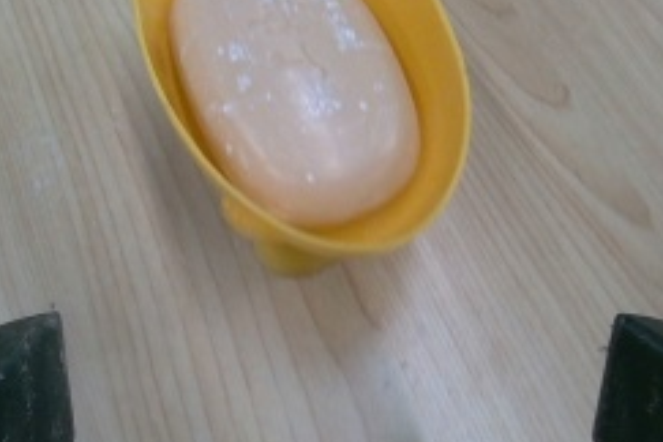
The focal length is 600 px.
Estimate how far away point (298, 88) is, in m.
0.150
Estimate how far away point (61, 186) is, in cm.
20.2
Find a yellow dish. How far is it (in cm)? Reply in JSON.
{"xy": [432, 69], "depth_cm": 14.9}
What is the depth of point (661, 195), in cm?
19.2
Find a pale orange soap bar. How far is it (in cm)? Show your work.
Pixel: (296, 88)
Edge pixels: (203, 127), (389, 48)
Size in the image = √((389 - 203)² + (127 - 48)²) = 202 px
True size ≈ 5.3 cm
Distance from the camera = focal length × true size / size in the image = 600 × 5.3 / 202 = 15.7 cm
